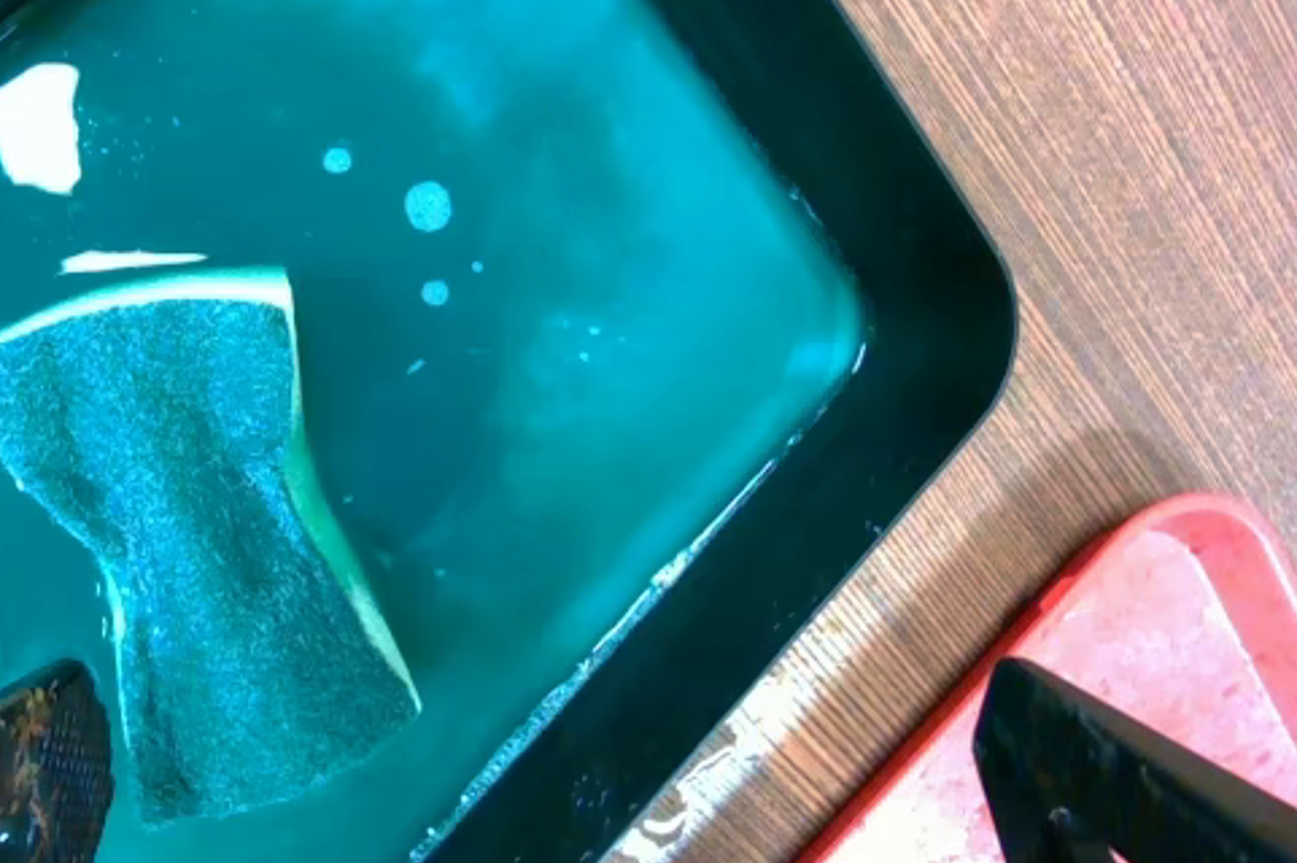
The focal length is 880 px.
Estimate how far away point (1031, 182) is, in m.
0.235
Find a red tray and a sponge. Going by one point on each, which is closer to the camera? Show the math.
Red tray: at (1174, 624), depth ≈ 26.7 cm
Sponge: at (130, 392), depth ≈ 14.2 cm
Depths: 14.2 < 26.7
Answer: sponge
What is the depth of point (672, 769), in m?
0.165
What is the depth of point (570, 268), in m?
0.192
